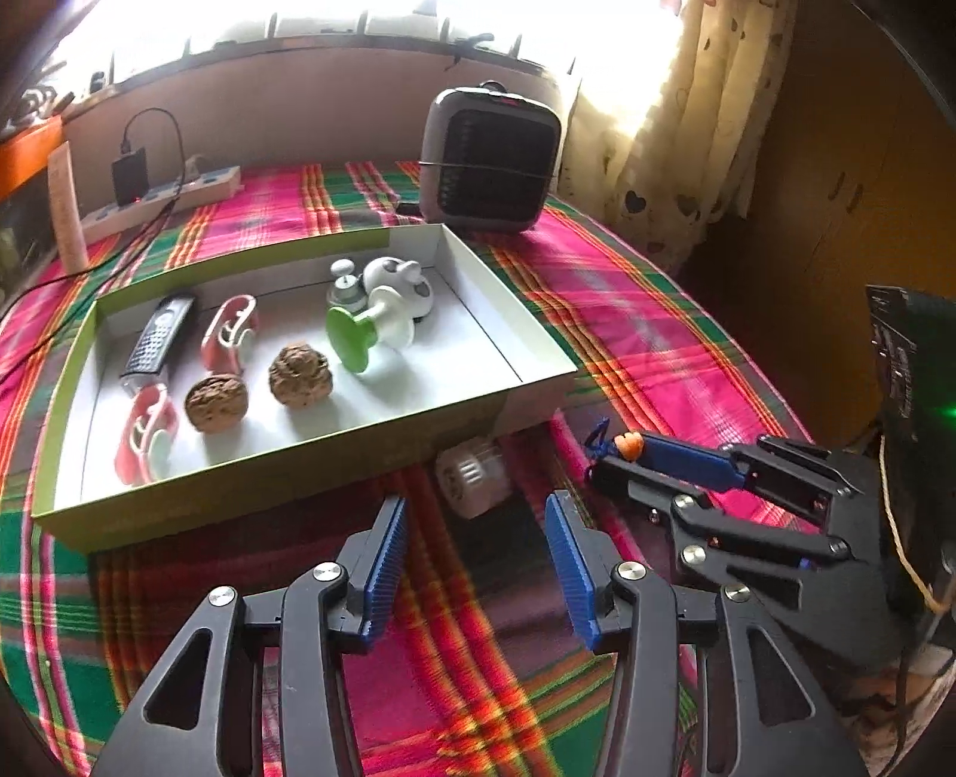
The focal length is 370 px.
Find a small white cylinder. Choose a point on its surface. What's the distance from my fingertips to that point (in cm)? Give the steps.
Where the fingertips would meet: at (477, 502), depth: about 13.1 cm
Small white cylinder: at (472, 479), depth: about 12.1 cm
Forward = object depth - fingertip depth = 12.1 - 13.1 = -1.0 cm
Right of the fingertips: about -0.1 cm
Down from the fingertips: about -1.1 cm
Distance = sqrt(forward^2 + right^2 + down^2) = sqrt((-1.0)^2 + (-0.1)^2 + (-1.1)^2) = 1.5 cm
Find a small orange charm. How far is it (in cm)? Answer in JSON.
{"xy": [631, 446], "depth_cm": 15.2}
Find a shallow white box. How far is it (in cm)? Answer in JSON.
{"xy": [541, 389], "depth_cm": 14.9}
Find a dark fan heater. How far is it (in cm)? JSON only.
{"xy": [490, 159], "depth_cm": 25.4}
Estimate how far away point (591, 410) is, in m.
0.191
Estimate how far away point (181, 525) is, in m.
0.098
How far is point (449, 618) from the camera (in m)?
0.112
